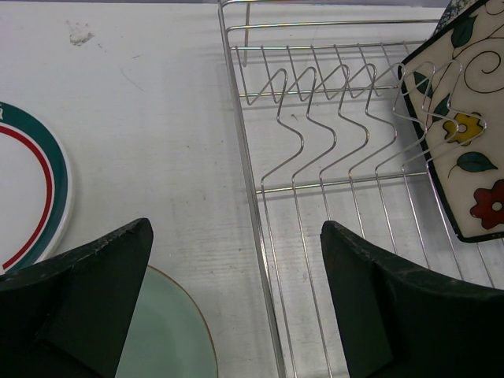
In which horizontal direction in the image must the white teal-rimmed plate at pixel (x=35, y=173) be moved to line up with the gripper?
Right.
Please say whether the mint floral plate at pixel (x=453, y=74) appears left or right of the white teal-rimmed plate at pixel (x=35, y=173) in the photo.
Right.
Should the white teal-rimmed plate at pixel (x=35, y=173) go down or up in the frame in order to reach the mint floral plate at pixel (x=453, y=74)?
Up.
